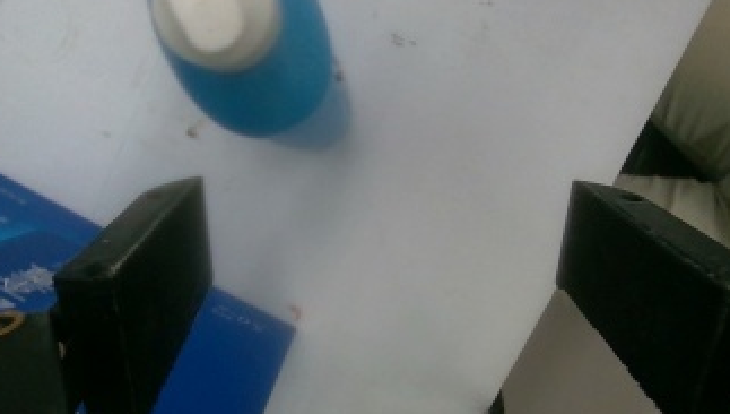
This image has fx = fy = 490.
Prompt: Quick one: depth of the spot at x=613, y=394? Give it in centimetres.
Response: 46.5 centimetres

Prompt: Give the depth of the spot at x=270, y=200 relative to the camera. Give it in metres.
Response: 0.318 metres

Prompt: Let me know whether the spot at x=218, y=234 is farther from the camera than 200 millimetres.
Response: yep

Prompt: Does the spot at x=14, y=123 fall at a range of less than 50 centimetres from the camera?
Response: yep

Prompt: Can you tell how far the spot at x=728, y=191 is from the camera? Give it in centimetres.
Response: 47.5 centimetres

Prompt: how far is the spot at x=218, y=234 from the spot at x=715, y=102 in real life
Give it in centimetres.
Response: 45.4 centimetres

